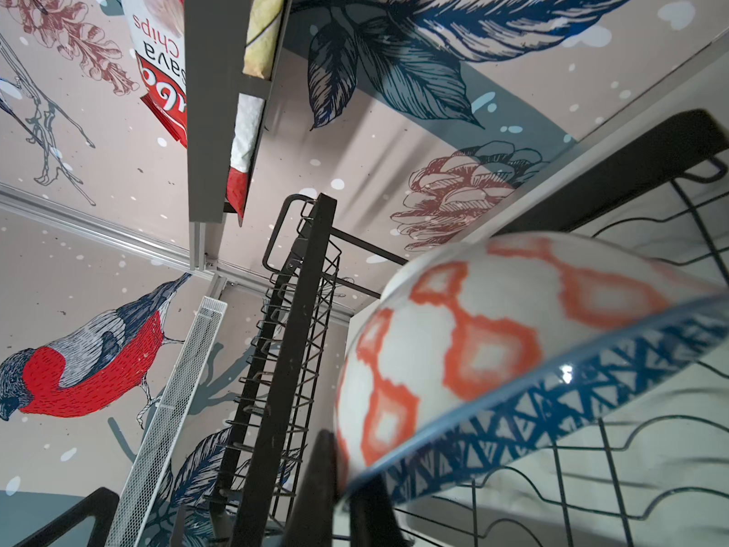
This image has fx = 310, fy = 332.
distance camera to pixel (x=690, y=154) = 22.5 centimeters
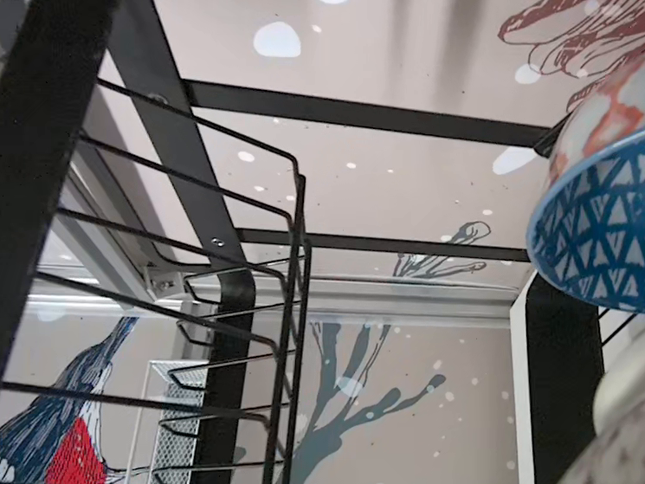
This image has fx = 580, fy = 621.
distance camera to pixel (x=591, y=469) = 6.6 centimeters
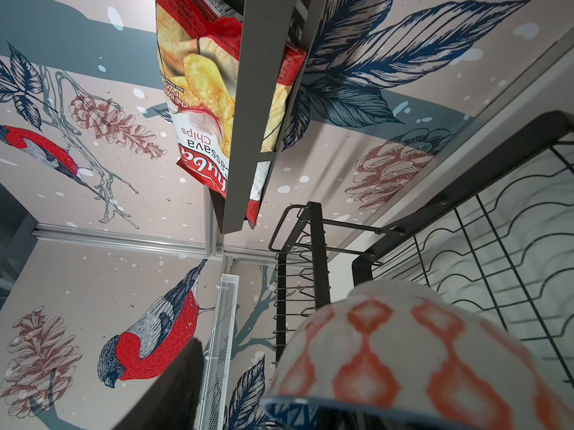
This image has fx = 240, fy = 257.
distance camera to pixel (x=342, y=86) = 39.2 centimeters
